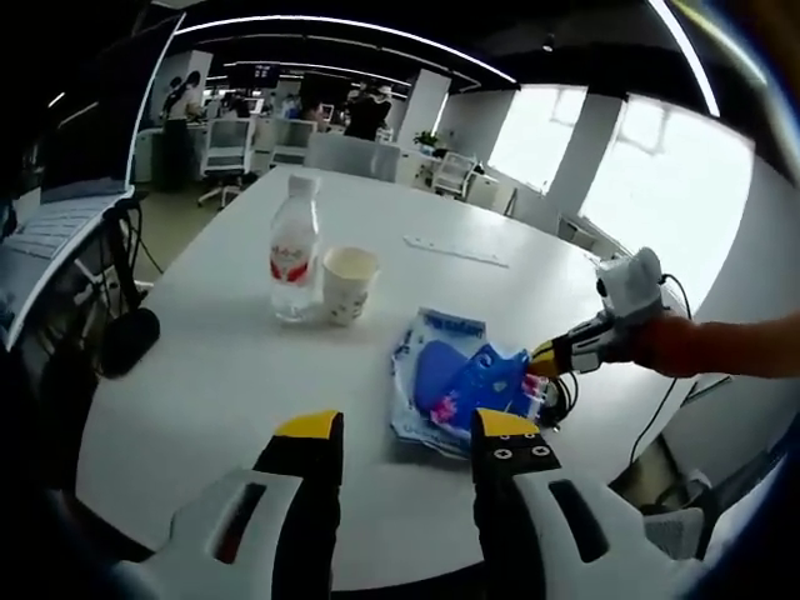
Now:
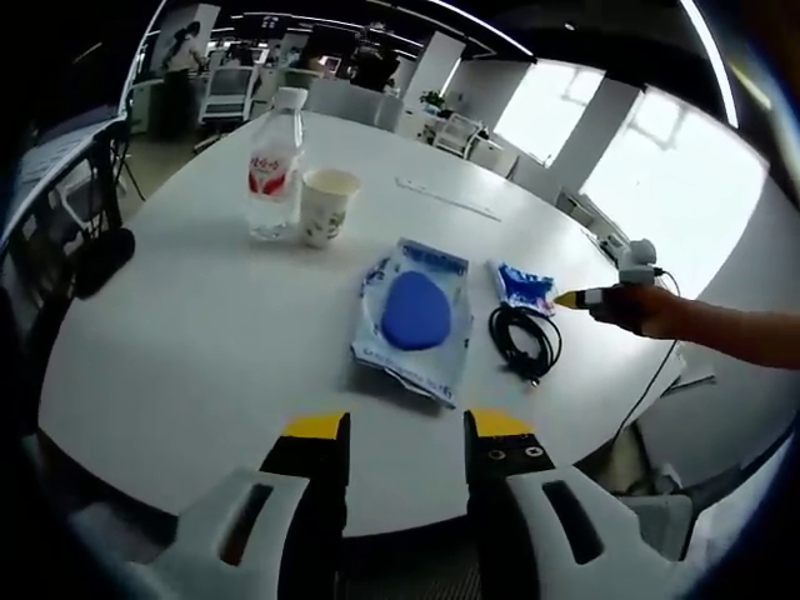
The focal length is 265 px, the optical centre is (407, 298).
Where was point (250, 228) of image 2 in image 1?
[275, 310]
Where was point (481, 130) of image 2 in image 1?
[477, 165]
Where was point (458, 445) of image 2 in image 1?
hidden
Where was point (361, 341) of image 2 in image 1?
[399, 419]
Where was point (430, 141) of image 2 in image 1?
[429, 183]
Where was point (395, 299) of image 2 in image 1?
[423, 372]
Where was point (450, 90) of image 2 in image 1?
[441, 127]
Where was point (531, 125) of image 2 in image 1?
[524, 153]
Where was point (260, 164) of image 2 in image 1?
[282, 253]
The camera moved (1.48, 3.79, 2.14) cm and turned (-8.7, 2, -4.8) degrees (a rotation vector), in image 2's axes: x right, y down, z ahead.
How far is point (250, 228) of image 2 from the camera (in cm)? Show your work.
Same point in image 1: (275, 310)
Lens distortion: too large to triangulate
Depth ≈ 26.1 cm
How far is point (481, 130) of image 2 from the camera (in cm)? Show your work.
Same point in image 1: (477, 165)
Lens distortion: too large to triangulate
Depth ≈ 289.5 cm
